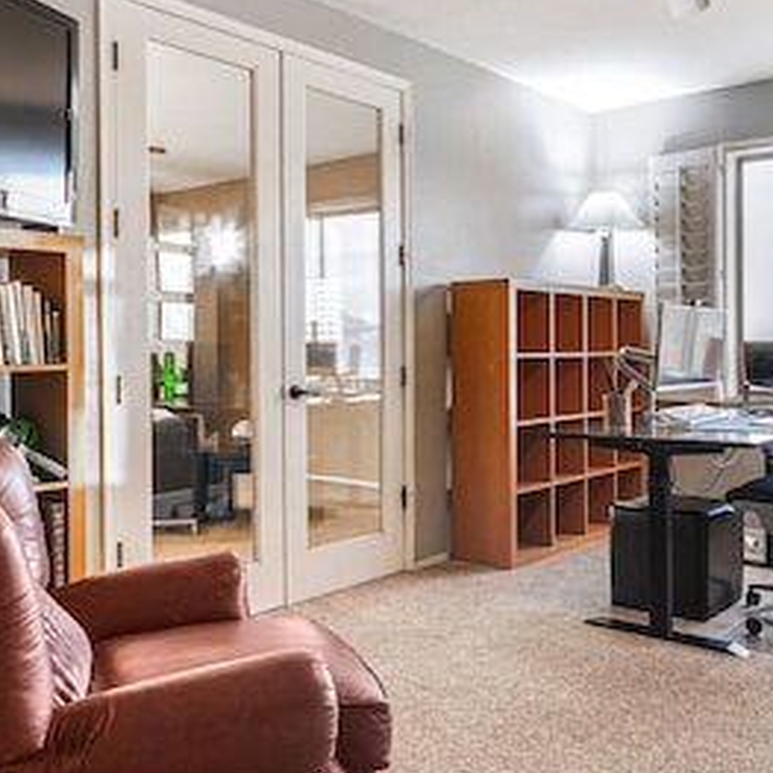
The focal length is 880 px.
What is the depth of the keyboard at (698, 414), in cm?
416.0
